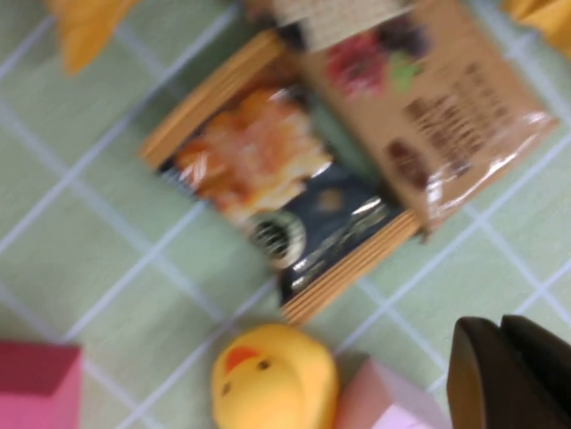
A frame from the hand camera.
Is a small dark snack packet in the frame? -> yes
